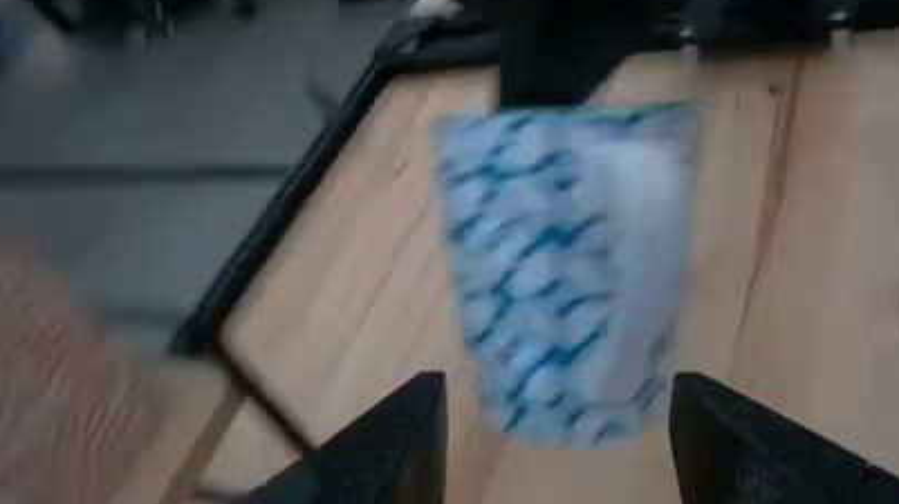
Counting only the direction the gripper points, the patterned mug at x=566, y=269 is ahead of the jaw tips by 0.09 meters.
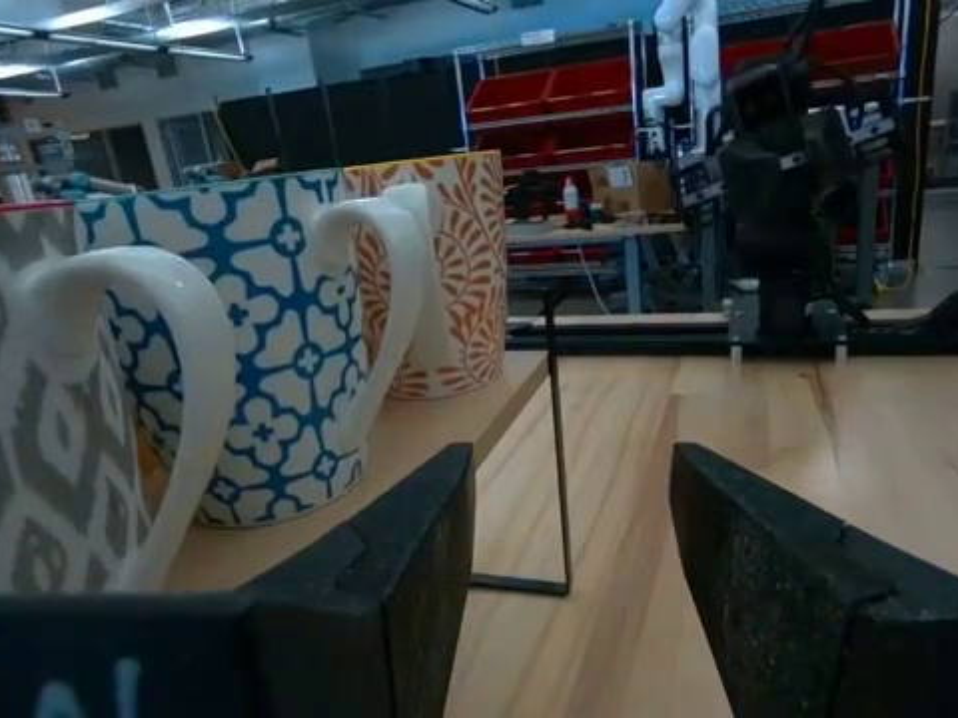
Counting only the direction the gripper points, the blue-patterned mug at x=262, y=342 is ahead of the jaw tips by 0.09 meters.
